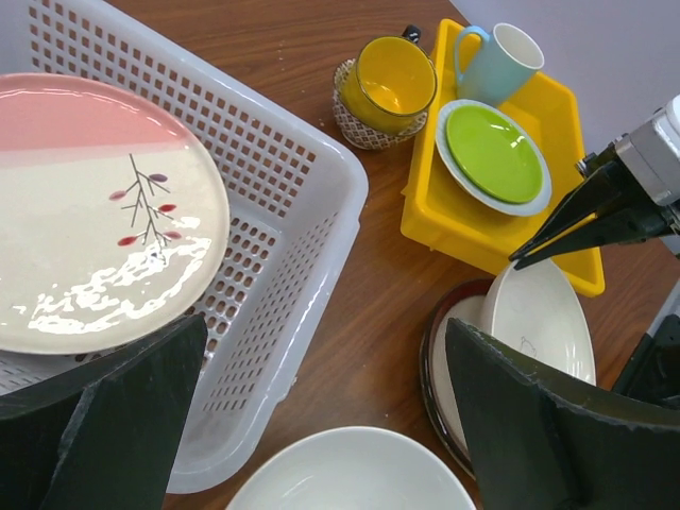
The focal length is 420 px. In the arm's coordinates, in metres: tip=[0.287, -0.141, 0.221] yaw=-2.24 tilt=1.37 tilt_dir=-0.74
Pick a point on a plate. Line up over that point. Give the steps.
Plate: pixel (114, 207)
Going straight down, the gripper lands at: (266, 387)
Error right in the picture: about -0.115 m
Error up in the picture: about 0.127 m
Picture right, in the arm's axes = (cos(yaw), sin(yaw)) = (cos(-2.24), sin(-2.24)) = (-0.620, -0.784)
Picture up, in the arm's axes = (-sin(yaw), cos(yaw)) = (0.784, -0.620)
Move = error right * picture right + error up * picture up = -0.115 * (-0.620, -0.784) + 0.127 * (0.784, -0.620) = (0.171, 0.011) m
Target = tip + move = (0.287, -0.141) + (0.171, 0.011) = (0.458, -0.130) m
Length of the move = sqrt(0.171^2 + 0.011^2) = 0.171 m
Lined up already (within 0.02 m)? 0.171 >= 0.02, so no
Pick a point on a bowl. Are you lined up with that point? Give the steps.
Bowl: pixel (372, 468)
Going straight down, the gripper lands at: (266, 387)
Error right in the picture: about 0.085 m
Error up in the picture: about -0.038 m
Picture right, in the arm's axes = (cos(yaw), sin(yaw)) = (cos(-2.24), sin(-2.24)) = (-0.620, -0.784)
Picture up, in the arm's axes = (-sin(yaw), cos(yaw)) = (0.784, -0.620)
Move = error right * picture right + error up * picture up = 0.085 * (-0.620, -0.784) + (-0.038) * (0.784, -0.620) = (-0.082, -0.043) m
Target = tip + move = (0.287, -0.141) + (-0.082, -0.043) = (0.205, -0.184) m
Length of the move = sqrt((-0.082)^2 + (-0.043)^2) = 0.093 m
Lined up (within 0.02 m)? 0.093 >= 0.02, so no
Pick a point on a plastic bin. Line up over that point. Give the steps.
Plastic bin: pixel (295, 185)
Going straight down, the gripper lands at: (266, 387)
Error right in the picture: about 0.016 m
Error up in the picture: about 0.183 m
Picture right, in the arm's axes = (cos(yaw), sin(yaw)) = (cos(-2.24), sin(-2.24)) = (-0.620, -0.784)
Picture up, in the arm's axes = (-sin(yaw), cos(yaw)) = (0.784, -0.620)
Move = error right * picture right + error up * picture up = 0.016 * (-0.620, -0.784) + 0.183 * (0.784, -0.620) = (0.134, -0.126) m
Target = tip + move = (0.287, -0.141) + (0.134, -0.126) = (0.421, -0.267) m
Length of the move = sqrt(0.134^2 + (-0.126)^2) = 0.184 m
Lined up already (within 0.02 m)? 0.184 >= 0.02, so no
